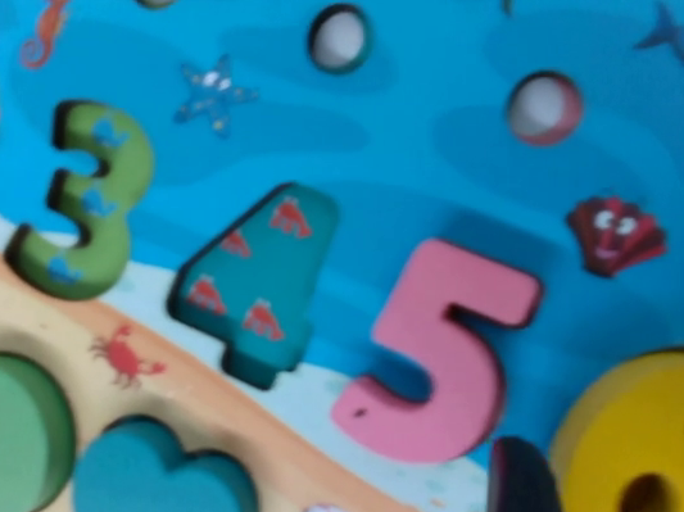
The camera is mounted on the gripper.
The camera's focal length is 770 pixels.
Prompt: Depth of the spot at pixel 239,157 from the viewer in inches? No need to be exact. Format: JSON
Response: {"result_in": 7}

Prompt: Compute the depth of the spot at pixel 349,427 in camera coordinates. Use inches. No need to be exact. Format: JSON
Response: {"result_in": 6}

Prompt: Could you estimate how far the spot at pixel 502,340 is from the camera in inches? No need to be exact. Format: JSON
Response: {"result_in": 6}

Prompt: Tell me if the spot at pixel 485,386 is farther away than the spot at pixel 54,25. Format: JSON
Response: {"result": false}

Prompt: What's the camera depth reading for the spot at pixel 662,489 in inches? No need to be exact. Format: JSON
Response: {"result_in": 5}

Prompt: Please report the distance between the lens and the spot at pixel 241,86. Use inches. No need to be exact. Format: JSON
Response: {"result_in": 7}

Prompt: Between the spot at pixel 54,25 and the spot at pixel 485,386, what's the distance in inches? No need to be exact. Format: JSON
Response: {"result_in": 5}

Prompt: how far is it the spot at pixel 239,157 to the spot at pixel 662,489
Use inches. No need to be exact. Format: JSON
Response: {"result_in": 4}

